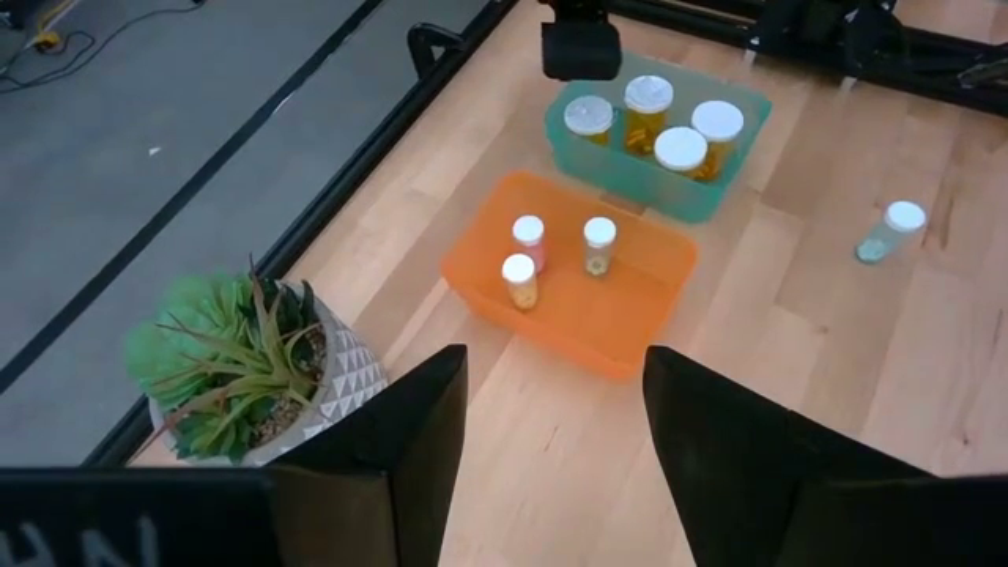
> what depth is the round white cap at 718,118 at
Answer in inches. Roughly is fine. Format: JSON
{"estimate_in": 18}
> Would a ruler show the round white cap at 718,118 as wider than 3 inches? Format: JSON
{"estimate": false}
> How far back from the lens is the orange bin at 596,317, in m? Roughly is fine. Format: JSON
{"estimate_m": 0.46}
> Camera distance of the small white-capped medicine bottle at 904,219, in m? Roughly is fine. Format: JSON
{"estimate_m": 0.41}
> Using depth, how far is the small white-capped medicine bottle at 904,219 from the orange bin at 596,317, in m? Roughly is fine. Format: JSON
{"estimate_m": 0.26}
